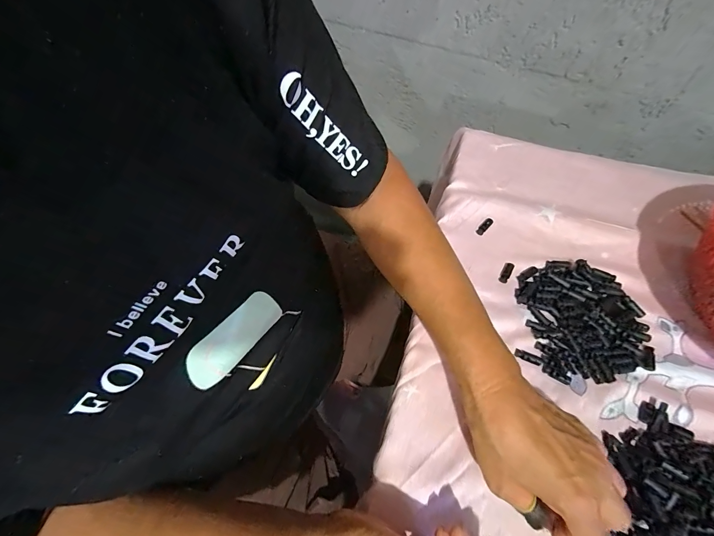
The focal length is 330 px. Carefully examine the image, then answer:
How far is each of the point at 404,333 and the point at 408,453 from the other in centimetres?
23.4

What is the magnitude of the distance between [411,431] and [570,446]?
12.7 centimetres

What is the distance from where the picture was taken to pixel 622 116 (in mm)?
653

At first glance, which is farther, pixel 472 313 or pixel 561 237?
pixel 561 237

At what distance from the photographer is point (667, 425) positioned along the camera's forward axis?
12.07 inches

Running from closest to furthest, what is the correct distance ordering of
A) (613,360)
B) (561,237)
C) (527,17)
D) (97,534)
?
(97,534), (613,360), (561,237), (527,17)

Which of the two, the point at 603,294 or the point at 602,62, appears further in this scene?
the point at 602,62

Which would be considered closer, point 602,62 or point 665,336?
point 665,336

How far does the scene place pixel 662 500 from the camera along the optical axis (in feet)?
0.868

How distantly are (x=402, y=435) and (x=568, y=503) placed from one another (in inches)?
5.17

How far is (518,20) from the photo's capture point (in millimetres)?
576

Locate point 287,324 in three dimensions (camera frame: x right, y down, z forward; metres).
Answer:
(-0.060, 0.049, 0.283)

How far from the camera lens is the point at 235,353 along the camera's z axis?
238mm

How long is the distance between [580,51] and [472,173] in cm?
36.9

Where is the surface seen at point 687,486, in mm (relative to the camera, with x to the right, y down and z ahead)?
(273, 181, 271)

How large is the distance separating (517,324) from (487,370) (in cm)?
12.9

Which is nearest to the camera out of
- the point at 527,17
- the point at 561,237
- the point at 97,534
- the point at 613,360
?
the point at 97,534

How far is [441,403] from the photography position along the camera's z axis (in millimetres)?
316

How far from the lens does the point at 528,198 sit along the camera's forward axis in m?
0.426

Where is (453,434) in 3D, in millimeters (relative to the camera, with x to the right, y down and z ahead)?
(89, 154, 302)

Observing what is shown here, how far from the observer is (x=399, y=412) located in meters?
0.314

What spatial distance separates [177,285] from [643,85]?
816 mm

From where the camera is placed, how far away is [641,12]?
511mm
